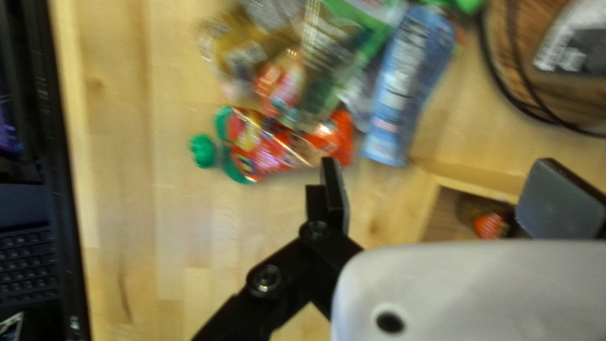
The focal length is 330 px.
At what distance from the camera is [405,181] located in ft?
1.173

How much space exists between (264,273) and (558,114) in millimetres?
346

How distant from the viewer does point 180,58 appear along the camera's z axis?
0.288m

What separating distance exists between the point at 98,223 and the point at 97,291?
0.084 meters

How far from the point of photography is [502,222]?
0.306 m

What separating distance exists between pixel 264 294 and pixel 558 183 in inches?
4.82

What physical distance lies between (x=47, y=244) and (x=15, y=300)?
120 mm

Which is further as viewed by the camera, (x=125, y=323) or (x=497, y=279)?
(x=125, y=323)

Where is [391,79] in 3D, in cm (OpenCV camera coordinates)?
(7.1, -7.4, 27.1)

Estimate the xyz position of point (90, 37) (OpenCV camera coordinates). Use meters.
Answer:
(-0.177, -0.111, 0.273)

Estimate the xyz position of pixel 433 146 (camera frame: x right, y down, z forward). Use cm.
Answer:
(13.4, -2.5, 34.8)

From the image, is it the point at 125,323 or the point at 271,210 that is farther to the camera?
the point at 125,323

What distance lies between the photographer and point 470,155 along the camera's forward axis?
14.04 inches

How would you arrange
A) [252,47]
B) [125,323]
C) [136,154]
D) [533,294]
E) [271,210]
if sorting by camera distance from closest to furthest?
[533,294]
[252,47]
[136,154]
[271,210]
[125,323]

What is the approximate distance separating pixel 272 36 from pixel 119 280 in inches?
11.73

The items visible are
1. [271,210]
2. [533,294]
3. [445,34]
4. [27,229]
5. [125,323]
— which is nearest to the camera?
[533,294]

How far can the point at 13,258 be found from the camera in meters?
0.521

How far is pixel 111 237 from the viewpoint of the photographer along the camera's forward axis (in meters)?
0.338

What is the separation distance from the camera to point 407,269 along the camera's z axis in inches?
3.34

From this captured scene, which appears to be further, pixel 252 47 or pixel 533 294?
pixel 252 47

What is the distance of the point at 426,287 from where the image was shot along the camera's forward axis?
79mm

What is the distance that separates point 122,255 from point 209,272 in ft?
0.301

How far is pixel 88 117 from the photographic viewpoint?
11.60 inches
